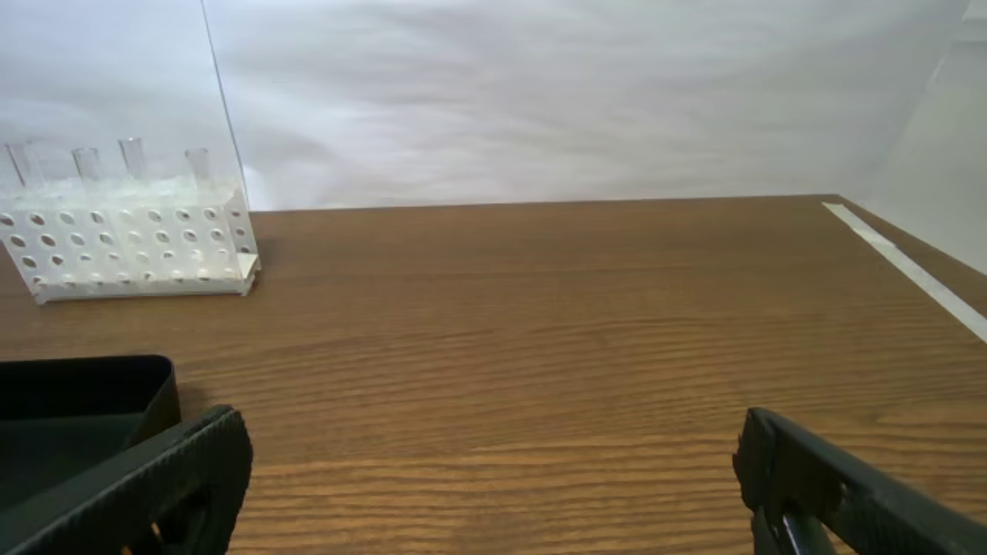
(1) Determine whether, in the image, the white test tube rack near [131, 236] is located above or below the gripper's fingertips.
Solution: Above.
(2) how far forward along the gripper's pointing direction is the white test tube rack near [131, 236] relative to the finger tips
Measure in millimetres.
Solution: 277 millimetres.
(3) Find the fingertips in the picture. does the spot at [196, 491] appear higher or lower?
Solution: Lower.
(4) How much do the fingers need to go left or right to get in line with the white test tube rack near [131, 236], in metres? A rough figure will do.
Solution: 0.32 metres left.
